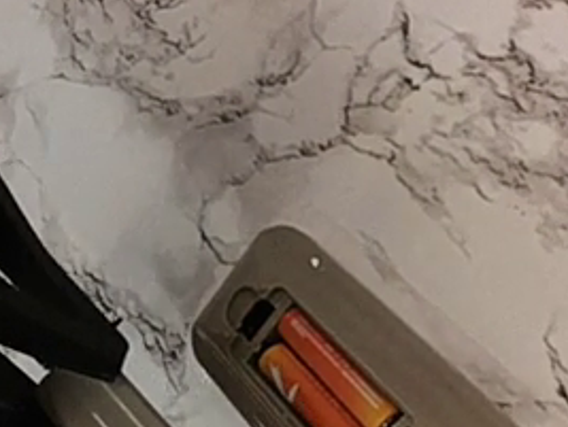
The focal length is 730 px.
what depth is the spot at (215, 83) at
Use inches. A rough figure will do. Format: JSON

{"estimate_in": 11}

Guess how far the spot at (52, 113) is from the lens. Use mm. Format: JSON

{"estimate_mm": 331}

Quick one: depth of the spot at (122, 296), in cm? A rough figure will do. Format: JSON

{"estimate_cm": 26}

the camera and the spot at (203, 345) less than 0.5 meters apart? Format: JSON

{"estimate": true}

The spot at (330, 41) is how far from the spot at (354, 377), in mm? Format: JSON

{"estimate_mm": 118}

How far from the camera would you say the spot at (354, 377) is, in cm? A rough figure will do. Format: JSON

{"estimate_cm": 18}

